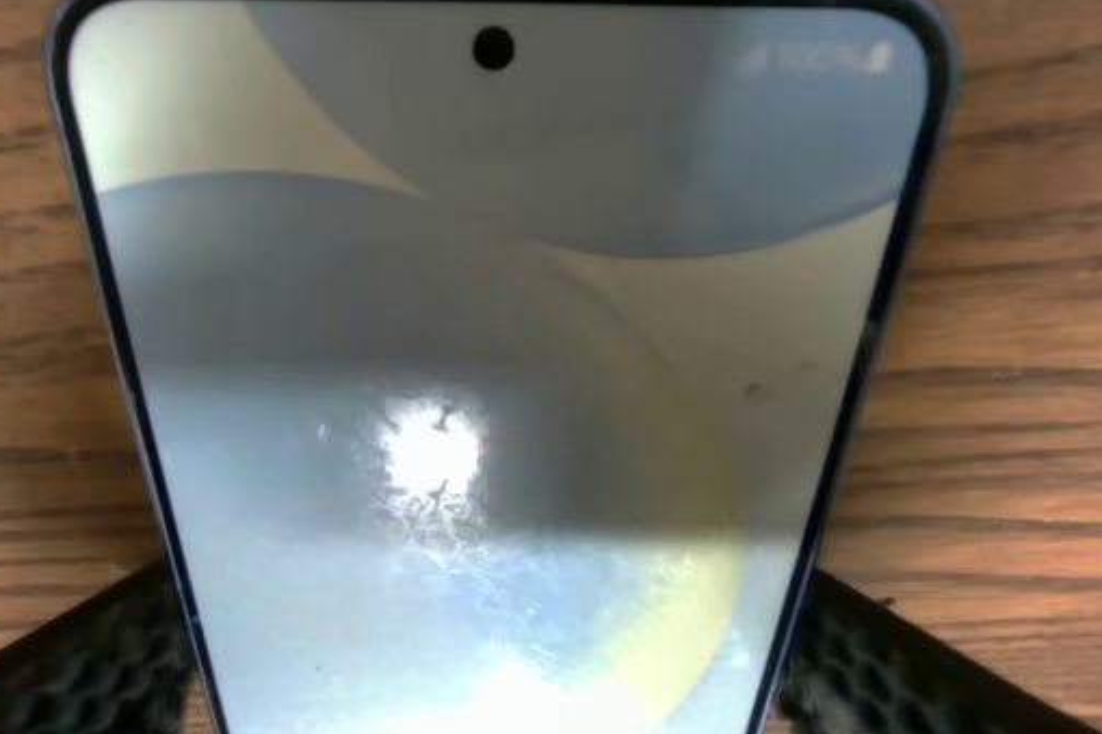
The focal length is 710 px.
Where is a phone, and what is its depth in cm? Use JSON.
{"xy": [501, 206], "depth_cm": 6.3}
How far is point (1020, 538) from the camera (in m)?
0.091
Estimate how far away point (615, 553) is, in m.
0.080
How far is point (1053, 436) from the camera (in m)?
0.084
